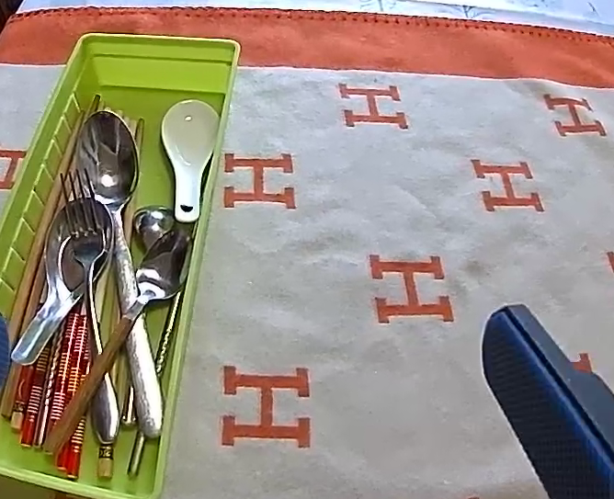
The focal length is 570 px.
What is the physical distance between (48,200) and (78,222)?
0.111 ft

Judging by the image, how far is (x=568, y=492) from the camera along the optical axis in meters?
0.082

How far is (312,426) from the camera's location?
0.297m

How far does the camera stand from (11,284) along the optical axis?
29.8 cm

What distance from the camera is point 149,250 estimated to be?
12.90 inches

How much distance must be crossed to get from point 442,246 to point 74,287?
22.8 centimetres

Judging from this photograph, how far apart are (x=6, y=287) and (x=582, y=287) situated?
1.185 feet

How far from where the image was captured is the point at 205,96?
1.334 ft

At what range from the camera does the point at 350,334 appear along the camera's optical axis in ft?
1.071

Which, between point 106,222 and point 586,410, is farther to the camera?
point 106,222

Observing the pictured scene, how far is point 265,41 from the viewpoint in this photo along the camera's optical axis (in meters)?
0.443

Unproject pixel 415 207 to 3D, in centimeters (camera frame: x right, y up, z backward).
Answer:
(7.3, 2.7, -37.3)

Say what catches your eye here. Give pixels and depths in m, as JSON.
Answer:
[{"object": "white ceramic soup spoon", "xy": [190, 144], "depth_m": 0.365}, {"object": "fork", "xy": [83, 227], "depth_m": 0.322}, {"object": "large steel spoon", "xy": [110, 153], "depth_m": 0.337}, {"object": "long lime-green plastic tray", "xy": [142, 71], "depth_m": 0.394}]

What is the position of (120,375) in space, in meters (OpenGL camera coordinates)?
(-0.100, -0.072, -0.296)

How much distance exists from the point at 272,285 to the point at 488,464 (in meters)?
0.166

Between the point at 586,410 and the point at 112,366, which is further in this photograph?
the point at 112,366

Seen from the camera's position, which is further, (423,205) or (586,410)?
(423,205)

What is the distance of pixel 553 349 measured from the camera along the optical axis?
0.327 feet
